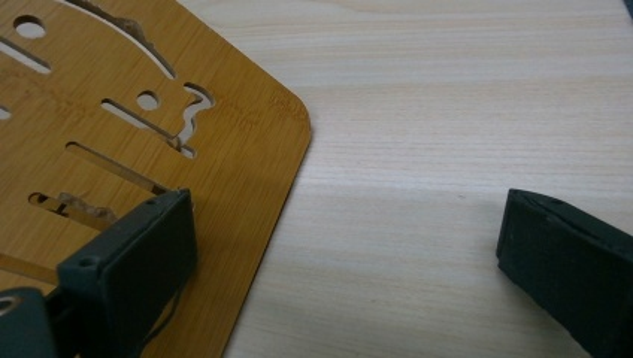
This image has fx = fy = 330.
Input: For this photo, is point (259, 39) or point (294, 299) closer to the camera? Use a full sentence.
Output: When point (259, 39) and point (294, 299) are compared by distance to the camera, the closer is point (294, 299).
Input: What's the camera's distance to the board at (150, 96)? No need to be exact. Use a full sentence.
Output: The distance between the lens and the board at (150, 96) is 88 mm.
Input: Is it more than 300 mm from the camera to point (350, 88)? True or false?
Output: False.
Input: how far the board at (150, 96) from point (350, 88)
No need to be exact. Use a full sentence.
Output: Between the board at (150, 96) and point (350, 88), the distance is 86 mm.
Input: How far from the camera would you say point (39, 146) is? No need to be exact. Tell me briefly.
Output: In camera coordinates, point (39, 146) has a depth of 72 mm.
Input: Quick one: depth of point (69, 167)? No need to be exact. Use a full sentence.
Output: Seen from the camera, point (69, 167) lies at a depth of 74 mm.
